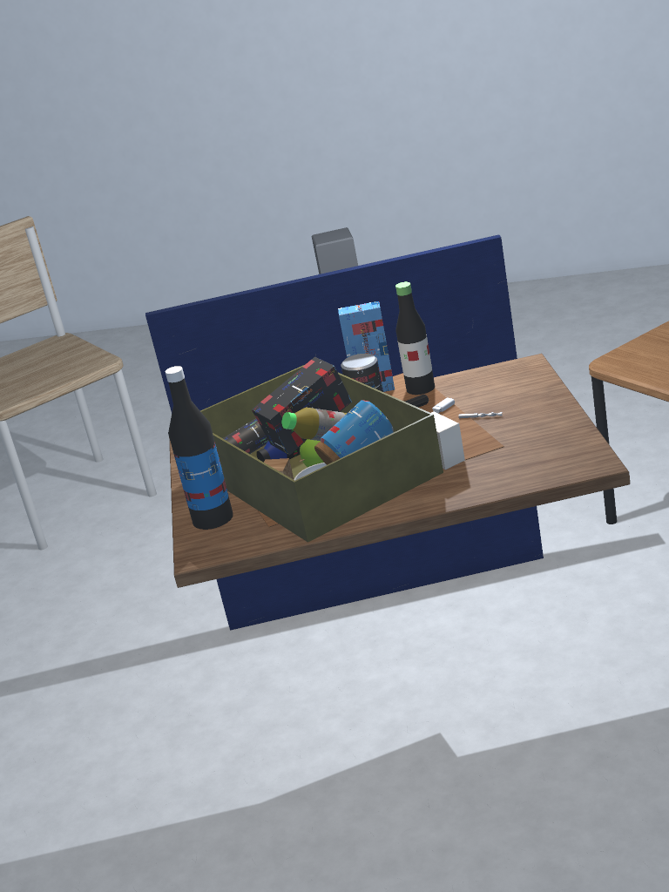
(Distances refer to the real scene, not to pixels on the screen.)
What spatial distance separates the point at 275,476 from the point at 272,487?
0.130 ft

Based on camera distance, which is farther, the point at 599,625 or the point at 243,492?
the point at 599,625

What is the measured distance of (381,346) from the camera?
2679mm

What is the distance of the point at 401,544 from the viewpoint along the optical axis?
3.29 meters

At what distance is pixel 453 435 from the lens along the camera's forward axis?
7.755 ft

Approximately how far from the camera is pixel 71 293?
5.43 m

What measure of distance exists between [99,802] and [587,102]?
10.246ft

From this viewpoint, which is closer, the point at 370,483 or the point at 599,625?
the point at 370,483

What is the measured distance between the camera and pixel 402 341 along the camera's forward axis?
2.64 meters

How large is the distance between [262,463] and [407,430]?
261mm

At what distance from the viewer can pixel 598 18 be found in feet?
15.07

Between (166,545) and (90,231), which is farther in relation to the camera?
(90,231)

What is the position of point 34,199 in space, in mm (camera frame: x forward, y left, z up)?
(5260, 1210, 992)

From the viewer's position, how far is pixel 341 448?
7.551ft

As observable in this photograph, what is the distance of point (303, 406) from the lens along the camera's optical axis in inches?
94.41

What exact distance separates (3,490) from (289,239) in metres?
1.59

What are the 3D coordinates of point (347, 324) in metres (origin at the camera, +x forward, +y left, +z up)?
(2.655, -0.026, 0.247)
